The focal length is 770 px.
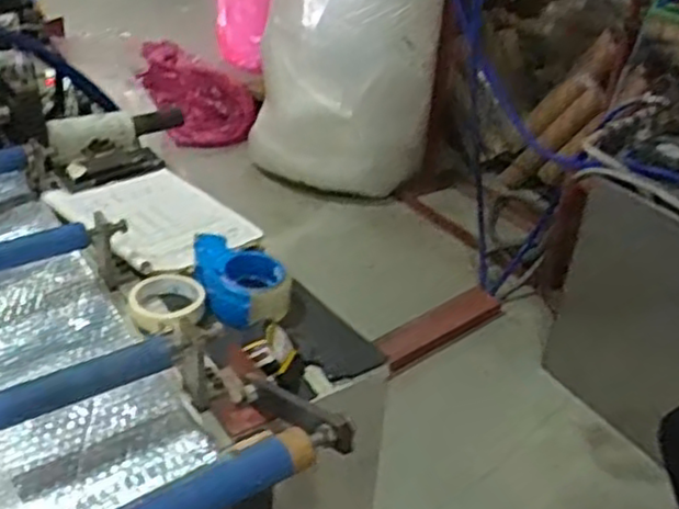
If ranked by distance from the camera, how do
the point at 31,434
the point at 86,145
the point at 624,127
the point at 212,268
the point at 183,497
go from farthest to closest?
the point at 624,127
the point at 86,145
the point at 212,268
the point at 31,434
the point at 183,497

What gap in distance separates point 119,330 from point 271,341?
0.203 m

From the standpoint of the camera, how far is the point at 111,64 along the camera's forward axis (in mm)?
2124

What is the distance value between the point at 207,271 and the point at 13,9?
0.647 m

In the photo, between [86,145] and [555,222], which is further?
[555,222]

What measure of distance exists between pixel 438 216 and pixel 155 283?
6.619 ft

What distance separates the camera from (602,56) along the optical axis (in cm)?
246.1

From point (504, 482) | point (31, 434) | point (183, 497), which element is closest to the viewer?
point (183, 497)

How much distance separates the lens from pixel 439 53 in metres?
2.802

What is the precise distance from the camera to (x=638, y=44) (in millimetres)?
2187

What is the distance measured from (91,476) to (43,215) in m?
0.513

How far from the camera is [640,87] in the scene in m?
2.308

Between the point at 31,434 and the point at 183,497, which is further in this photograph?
the point at 31,434

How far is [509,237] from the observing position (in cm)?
267.5

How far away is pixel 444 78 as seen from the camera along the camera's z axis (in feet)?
9.301

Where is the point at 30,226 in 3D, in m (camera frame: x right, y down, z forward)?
(-0.455, -0.041, 1.102)

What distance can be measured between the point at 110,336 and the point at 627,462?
1.448m

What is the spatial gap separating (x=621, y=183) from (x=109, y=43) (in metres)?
1.396

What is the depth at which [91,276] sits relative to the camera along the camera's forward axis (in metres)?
1.007

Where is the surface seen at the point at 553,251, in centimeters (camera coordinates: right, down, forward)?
(63.6, -0.8, 234.6)

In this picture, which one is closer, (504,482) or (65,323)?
(65,323)

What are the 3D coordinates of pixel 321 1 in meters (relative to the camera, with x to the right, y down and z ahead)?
(-0.059, -0.832, 2.527)

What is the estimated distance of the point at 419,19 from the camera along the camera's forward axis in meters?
2.608
